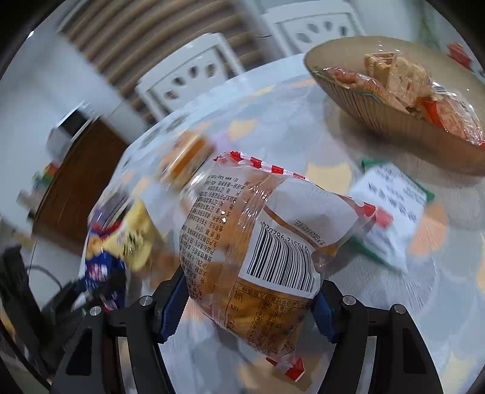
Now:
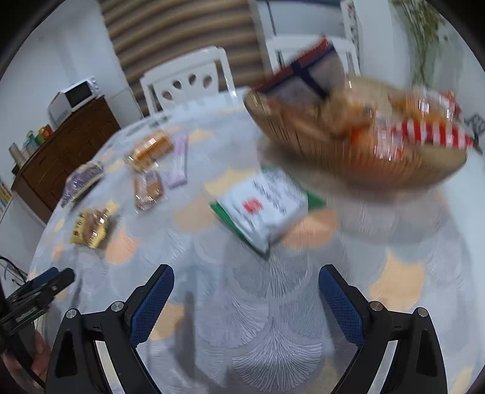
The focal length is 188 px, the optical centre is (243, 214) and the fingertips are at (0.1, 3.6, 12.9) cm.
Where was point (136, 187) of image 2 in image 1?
[186, 207]
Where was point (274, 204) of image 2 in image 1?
[400, 210]
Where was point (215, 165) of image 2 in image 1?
[289, 161]
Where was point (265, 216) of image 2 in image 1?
[399, 228]
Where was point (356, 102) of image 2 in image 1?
[423, 71]
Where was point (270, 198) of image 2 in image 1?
[394, 203]
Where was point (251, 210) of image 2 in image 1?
[383, 224]
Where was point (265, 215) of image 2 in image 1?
[398, 226]
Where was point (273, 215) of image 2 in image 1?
[405, 224]
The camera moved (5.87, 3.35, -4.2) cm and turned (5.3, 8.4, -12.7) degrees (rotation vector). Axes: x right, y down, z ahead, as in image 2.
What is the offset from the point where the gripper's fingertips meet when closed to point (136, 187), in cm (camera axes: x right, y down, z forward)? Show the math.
Match in image 1: (186, 207)
Lens distortion: too large to triangulate
Depth ≈ 21.2 cm
Right of the camera ≈ -13.8 cm
Down from the camera ≈ -3.5 cm
From the fingertips = (right, down, depth) - fingertips = (-13.8, -3.5, 21.2) - (0.1, 3.6, 12.9) = (-13.9, -7.1, 8.3) cm
Between the fingers? no
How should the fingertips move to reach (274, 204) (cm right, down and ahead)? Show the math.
Match in image 1: (400, 210)
Lens distortion: too large to triangulate
Depth ≈ 13.9 cm
Right of the camera = (x - centre x) * depth / focal length = (274 - 243) * 13.9 / 188 = 2.3 cm
Down from the camera = (y - centre y) * depth / focal length = (204 - 214) * 13.9 / 188 = -0.7 cm
From the fingertips = (right, down, depth) - fingertips = (2.3, -0.7, 13.9) - (0.1, 3.6, 12.9) = (2.2, -4.3, 1.0) cm
Between the fingers? no
